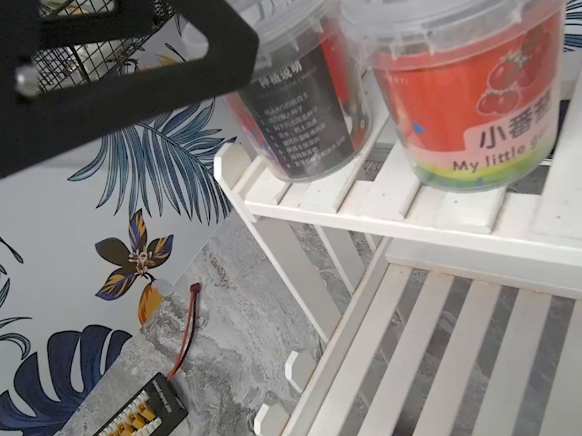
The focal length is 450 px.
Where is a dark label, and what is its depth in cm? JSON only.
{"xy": [289, 98], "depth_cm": 17.1}
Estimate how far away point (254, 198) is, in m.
0.217
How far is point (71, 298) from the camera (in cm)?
60.4
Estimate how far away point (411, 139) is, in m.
0.158
